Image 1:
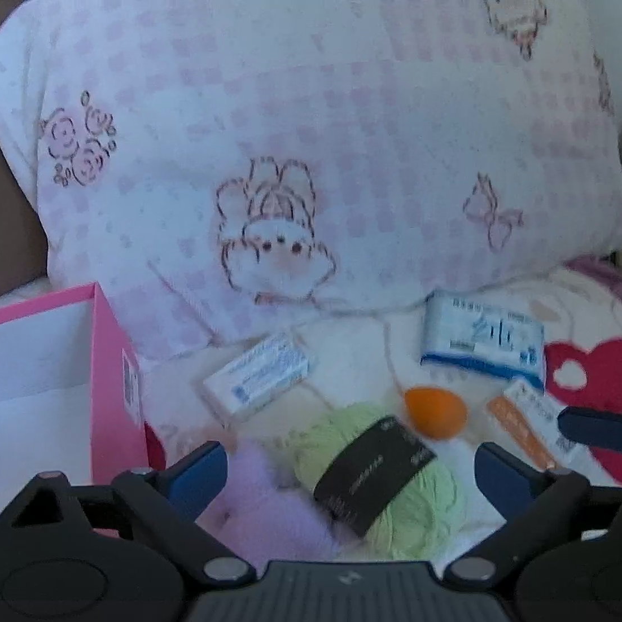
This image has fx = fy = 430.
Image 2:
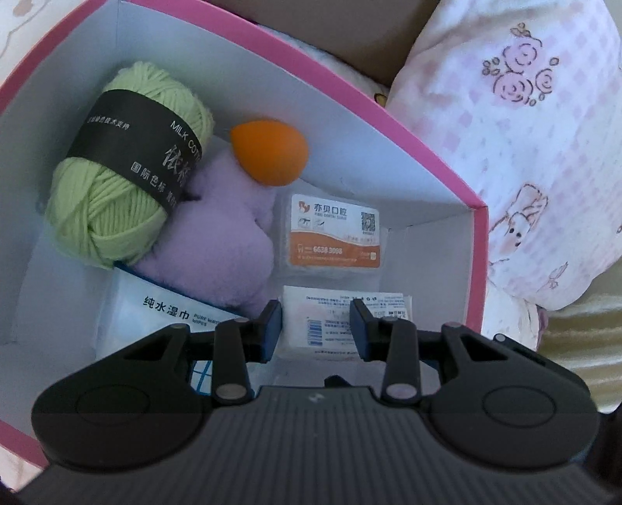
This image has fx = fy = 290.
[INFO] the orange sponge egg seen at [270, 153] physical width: 4.8 centimetres.
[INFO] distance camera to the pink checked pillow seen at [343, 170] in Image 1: 33.3 centimetres.
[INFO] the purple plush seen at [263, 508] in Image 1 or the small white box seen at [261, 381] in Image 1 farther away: The small white box.
